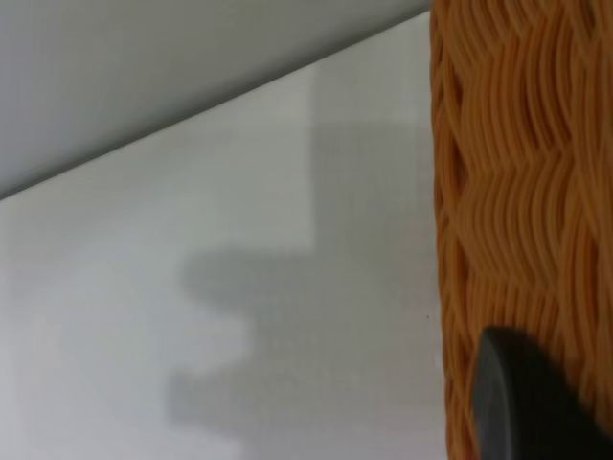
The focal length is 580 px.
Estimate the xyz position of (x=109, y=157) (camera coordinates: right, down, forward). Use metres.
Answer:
(-0.113, -0.044, 0.329)

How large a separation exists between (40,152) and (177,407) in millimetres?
157

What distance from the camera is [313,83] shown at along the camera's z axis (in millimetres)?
338

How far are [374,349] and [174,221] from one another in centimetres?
13.0

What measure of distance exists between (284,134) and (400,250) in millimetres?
93

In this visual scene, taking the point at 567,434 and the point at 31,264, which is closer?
the point at 567,434

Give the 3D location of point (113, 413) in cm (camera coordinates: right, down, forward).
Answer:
(-10.3, 9.2, 30.7)

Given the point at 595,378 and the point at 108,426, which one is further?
the point at 108,426

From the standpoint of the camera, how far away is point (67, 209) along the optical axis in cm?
32.4

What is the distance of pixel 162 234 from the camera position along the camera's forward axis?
323 mm

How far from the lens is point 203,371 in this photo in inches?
12.27

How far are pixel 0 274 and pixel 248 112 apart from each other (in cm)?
16.0

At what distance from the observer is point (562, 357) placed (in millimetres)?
109

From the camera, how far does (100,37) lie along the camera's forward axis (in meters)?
0.266

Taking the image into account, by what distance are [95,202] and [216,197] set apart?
0.066 m

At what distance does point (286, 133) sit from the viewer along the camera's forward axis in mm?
334

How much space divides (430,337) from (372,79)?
15.0 centimetres

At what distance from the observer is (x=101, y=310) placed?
0.315m

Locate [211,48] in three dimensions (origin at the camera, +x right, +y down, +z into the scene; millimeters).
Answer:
(-53, -98, 307)

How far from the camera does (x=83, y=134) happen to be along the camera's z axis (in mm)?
323

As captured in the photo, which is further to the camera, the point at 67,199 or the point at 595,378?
the point at 67,199
